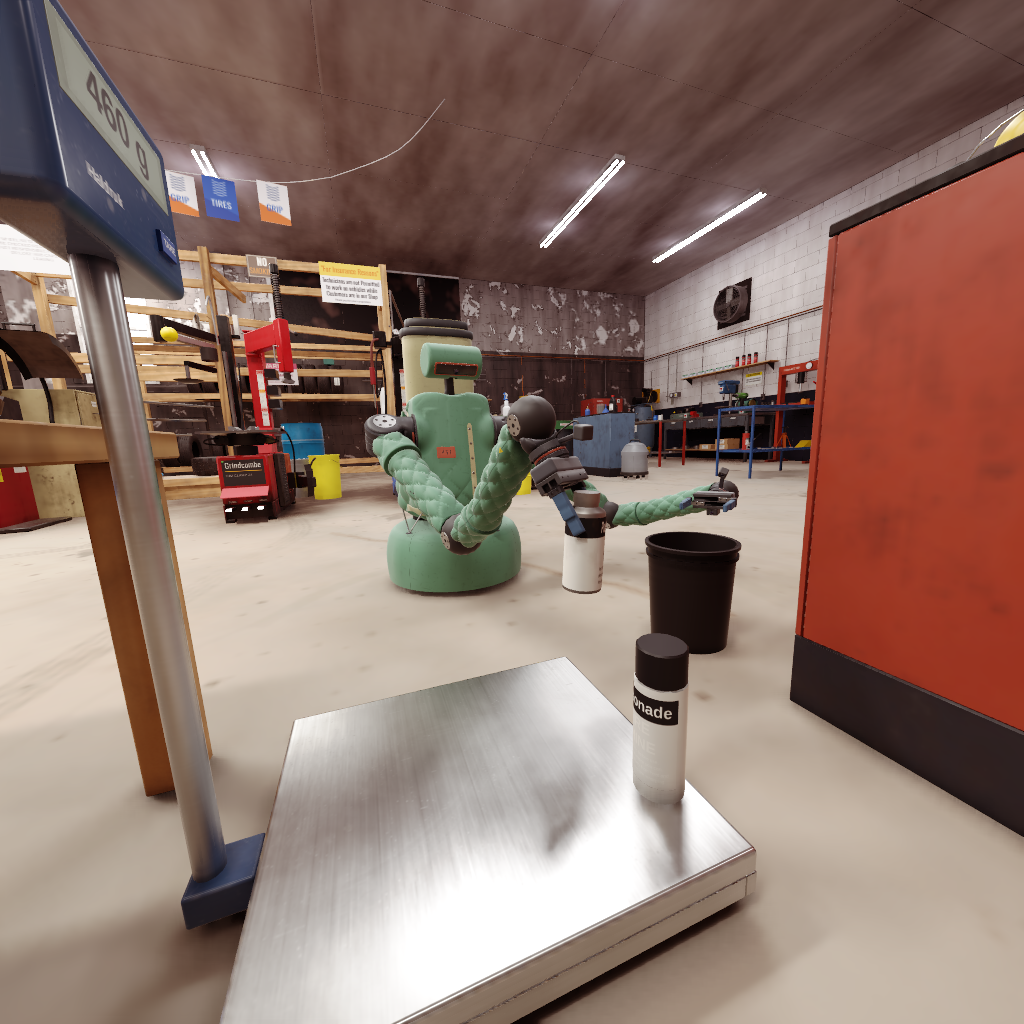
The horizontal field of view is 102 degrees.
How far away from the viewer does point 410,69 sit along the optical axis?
3953mm

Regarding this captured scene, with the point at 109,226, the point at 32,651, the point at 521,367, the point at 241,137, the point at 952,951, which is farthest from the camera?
the point at 521,367

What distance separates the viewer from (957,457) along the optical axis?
550mm

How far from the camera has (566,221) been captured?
22.027ft

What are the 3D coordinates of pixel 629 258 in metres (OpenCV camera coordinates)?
(2.385, -5.146, 8.312)

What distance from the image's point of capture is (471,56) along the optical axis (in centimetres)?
384.4

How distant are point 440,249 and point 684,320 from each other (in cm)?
562.4

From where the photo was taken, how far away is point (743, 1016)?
374mm

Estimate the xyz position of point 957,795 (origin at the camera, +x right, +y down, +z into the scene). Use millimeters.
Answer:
(633, 403, 582)

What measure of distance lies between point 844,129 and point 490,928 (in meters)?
7.91

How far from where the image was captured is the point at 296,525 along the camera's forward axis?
2.89 m

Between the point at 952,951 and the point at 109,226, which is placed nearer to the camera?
the point at 109,226

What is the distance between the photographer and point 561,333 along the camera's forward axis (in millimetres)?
9962

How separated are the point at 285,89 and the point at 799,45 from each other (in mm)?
4996

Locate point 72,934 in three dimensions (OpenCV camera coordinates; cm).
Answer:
(-49.3, 47.4, 45.9)

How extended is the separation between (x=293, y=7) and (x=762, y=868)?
578.9 centimetres

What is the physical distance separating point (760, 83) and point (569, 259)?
4.29 meters

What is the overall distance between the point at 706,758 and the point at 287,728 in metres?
0.76

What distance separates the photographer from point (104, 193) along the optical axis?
1.050 feet

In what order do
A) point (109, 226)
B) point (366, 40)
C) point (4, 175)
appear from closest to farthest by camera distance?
point (4, 175) < point (109, 226) < point (366, 40)

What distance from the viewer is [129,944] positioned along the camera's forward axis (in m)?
0.45

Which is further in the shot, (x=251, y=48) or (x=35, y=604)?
(x=251, y=48)

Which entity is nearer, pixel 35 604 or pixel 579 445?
pixel 35 604
